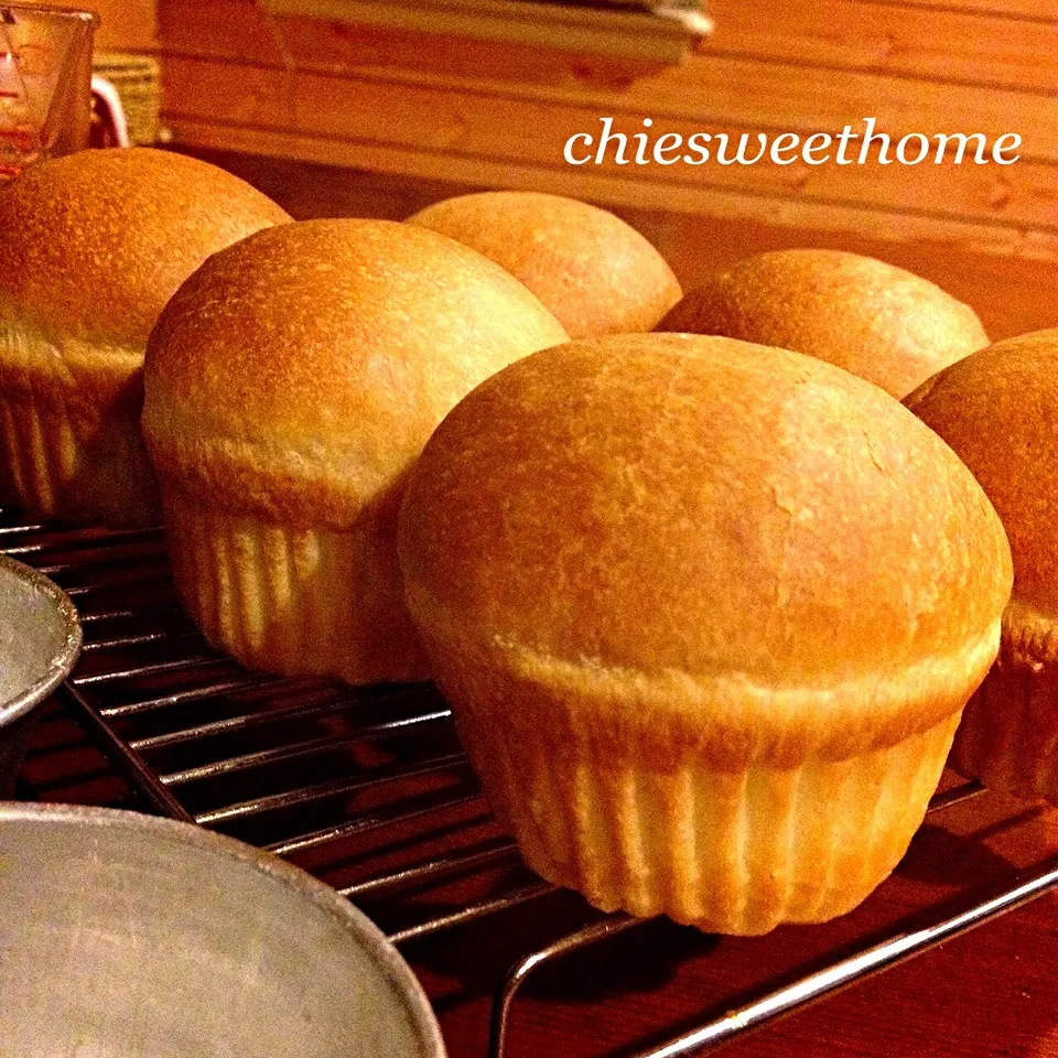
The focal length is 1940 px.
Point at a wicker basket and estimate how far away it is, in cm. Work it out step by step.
Location: (135, 92)
Opposite edges: (116, 52), (155, 142)
Apparent size = √((155 - 116)² + (142 - 52)²) = 98 px
Physical size ≈ 3.9 cm
Depth = focal length × physical size / apparent size = 1940 × 3.9 / 98 = 77.2 cm
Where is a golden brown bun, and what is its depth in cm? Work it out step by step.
Location: (703, 621)
Opposite edges: (500, 374), (897, 859)
Apparent size = √((897 - 500)² + (859 - 374)²) = 627 px
Physical size ≈ 10.0 cm
Depth = focal length × physical size / apparent size = 1940 × 10.0 / 627 = 30.9 cm
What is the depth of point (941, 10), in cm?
84.6
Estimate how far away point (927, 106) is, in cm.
87.0
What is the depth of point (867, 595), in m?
0.30
